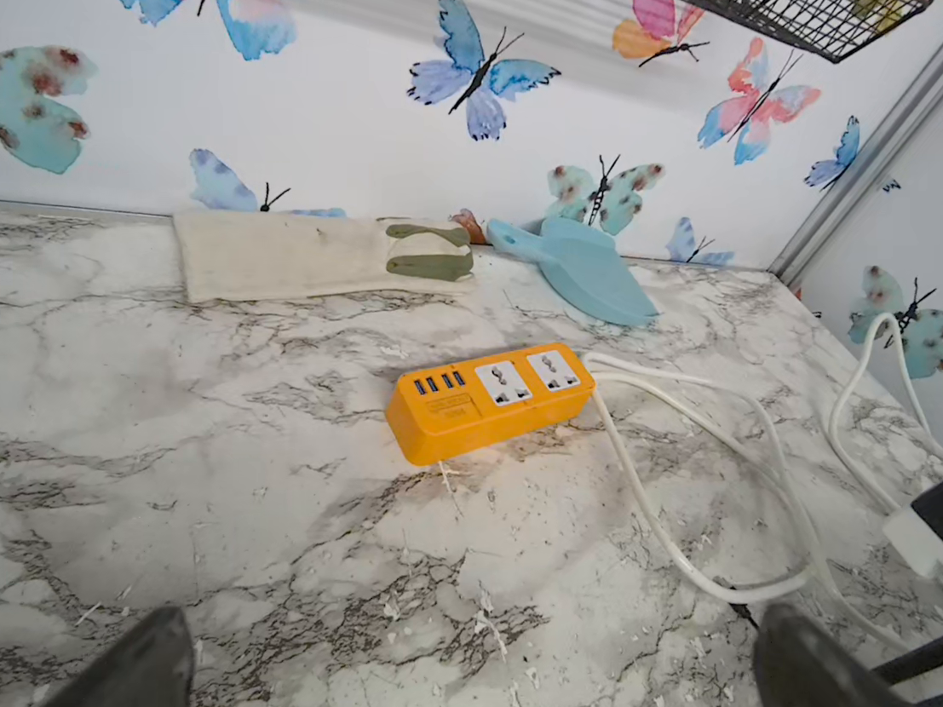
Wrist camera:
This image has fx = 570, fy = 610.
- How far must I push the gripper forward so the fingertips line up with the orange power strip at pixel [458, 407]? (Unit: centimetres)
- Approximately 24.5 centimetres.
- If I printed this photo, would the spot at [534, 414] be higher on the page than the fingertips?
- Yes.
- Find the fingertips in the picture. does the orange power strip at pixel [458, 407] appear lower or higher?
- Higher.
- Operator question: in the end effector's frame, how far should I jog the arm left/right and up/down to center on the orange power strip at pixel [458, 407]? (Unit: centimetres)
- Left 0.3 centimetres / down 14.1 centimetres.
